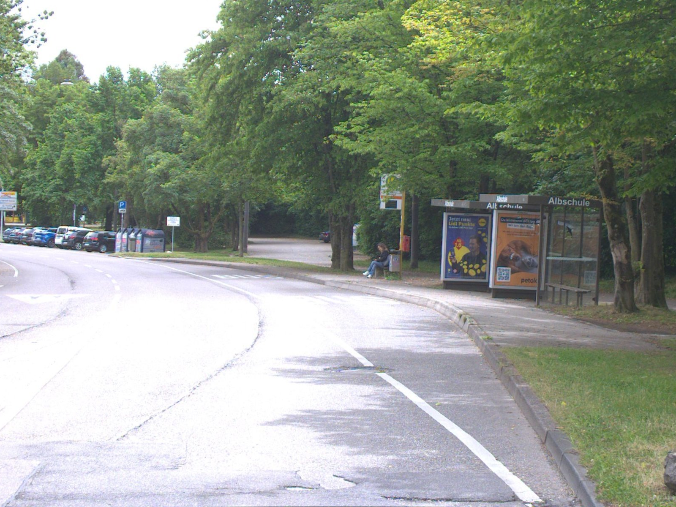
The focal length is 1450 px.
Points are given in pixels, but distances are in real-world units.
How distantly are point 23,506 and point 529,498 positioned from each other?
2.92 meters

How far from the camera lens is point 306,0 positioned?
178ft

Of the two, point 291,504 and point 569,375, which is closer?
point 291,504

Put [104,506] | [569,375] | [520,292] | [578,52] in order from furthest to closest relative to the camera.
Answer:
[520,292] > [578,52] > [569,375] > [104,506]

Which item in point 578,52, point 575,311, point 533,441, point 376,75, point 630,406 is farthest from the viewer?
point 376,75

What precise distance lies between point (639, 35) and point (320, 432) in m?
9.66

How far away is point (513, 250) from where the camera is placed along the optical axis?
3471 centimetres

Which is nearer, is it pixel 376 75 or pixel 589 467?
pixel 589 467

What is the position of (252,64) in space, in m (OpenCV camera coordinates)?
(-3.22, -7.14, 54.85)

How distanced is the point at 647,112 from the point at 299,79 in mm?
35491

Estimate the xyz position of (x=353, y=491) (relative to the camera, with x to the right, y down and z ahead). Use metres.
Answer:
(0.09, 1.42, 8.71)

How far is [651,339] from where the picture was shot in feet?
75.1

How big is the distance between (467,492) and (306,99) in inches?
1676

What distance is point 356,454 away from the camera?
33.0 ft

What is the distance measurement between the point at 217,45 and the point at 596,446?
49867 millimetres

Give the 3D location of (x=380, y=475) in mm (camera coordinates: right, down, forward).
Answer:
(269, 1406, 9230)

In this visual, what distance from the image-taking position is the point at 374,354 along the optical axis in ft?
62.0

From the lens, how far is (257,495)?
27.8ft

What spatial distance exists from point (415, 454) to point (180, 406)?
3.42 meters

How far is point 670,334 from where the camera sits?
24.3 meters

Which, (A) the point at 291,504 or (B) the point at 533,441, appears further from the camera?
(B) the point at 533,441

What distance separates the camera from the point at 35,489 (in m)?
8.58

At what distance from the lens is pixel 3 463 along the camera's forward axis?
9.40 metres
